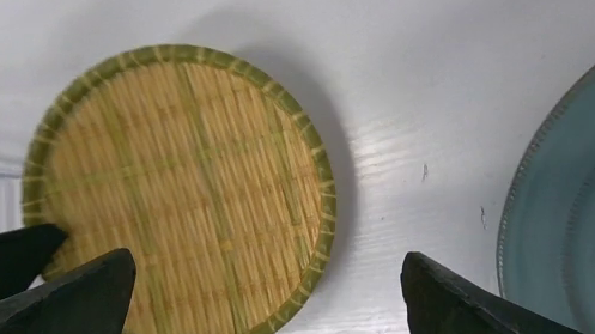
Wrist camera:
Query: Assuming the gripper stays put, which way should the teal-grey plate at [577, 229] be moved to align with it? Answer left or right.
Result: Left
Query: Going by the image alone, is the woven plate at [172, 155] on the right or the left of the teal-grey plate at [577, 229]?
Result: Left
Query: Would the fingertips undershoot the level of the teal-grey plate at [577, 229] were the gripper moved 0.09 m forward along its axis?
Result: No
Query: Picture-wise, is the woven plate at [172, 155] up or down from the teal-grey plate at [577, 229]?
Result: Up
